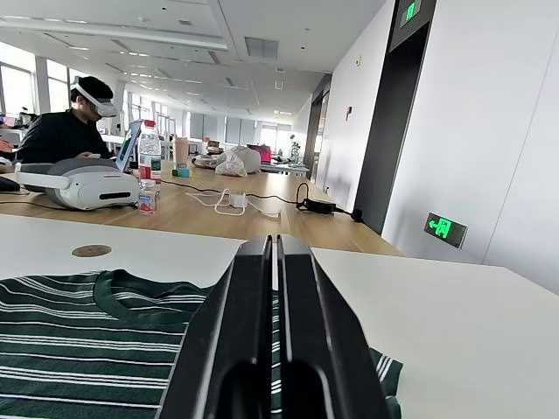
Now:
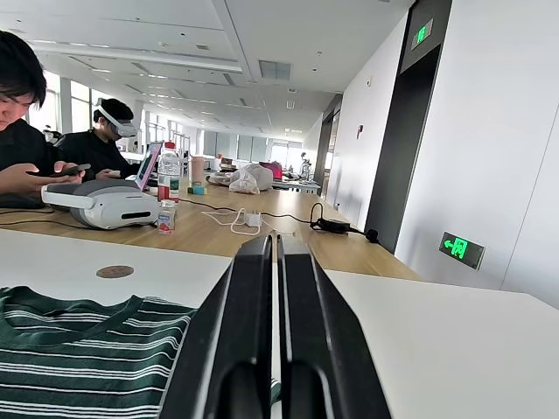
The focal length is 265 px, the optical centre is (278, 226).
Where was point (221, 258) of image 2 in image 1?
[205, 237]
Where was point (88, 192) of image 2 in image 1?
[63, 171]
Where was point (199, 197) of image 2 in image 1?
[184, 179]
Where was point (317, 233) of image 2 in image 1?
[303, 214]
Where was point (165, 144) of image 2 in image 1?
[145, 122]
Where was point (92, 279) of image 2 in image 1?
[67, 258]
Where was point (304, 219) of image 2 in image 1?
[290, 200]
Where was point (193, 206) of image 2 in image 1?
[178, 188]
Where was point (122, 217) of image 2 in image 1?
[101, 197]
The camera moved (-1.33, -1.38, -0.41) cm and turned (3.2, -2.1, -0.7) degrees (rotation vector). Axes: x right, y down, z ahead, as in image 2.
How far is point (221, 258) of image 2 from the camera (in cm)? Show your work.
Same point in image 1: (205, 237)
Lens distortion: small
Without the rotation = (205, 237) rotated by (-3.2, 2.1, 0.7) degrees = (215, 251)
Parallax in y = 251 - 258 = -7 px, too small to triangulate
Depth by eye ≈ 51.3 cm
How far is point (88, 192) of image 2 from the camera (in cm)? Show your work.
Same point in image 1: (63, 171)
Lens distortion: small
Without the rotation = (63, 171) rotated by (-3.2, 2.1, 0.7) degrees = (81, 185)
Parallax in x = 81 - 88 = -7 px, too small to triangulate
Depth by eye ≈ 59.3 cm
